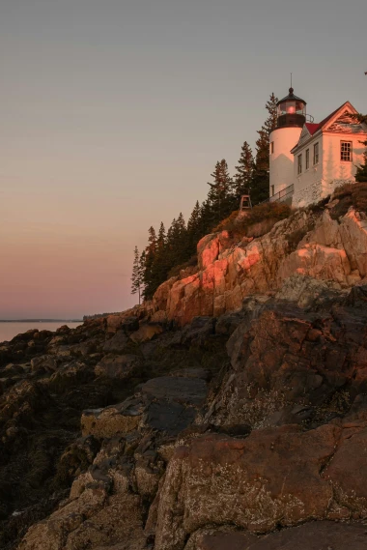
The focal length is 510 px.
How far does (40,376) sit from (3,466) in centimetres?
1104

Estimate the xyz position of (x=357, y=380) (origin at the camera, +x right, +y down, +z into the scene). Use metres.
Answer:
(4.49, 2.71, 12.95)

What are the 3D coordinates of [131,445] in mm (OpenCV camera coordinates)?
(-1315, 4324, 12718)

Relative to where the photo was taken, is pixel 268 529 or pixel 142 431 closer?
pixel 268 529

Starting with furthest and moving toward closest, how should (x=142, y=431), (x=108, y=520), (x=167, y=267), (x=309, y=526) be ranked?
(x=167, y=267)
(x=142, y=431)
(x=108, y=520)
(x=309, y=526)

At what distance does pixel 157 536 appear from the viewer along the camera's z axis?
7.87m

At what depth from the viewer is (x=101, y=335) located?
4480 cm

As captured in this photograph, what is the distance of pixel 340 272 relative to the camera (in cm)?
2897

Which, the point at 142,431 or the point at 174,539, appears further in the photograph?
the point at 142,431

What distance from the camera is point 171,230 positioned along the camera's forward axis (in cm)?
7938

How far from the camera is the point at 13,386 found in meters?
24.0

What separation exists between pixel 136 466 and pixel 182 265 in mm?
46085

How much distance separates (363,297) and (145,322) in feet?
94.3

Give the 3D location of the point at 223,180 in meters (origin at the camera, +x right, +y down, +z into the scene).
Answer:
(5.06, -11.86, 65.41)

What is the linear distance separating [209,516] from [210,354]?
2156cm

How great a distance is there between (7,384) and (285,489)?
20.8 meters

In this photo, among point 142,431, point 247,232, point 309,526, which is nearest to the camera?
point 309,526

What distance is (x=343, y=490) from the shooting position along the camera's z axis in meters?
6.78

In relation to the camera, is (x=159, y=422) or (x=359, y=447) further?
(x=159, y=422)

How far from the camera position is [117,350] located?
3524 cm

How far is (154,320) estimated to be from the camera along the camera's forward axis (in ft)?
146

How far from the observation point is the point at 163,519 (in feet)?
25.9

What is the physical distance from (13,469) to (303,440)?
11214 millimetres
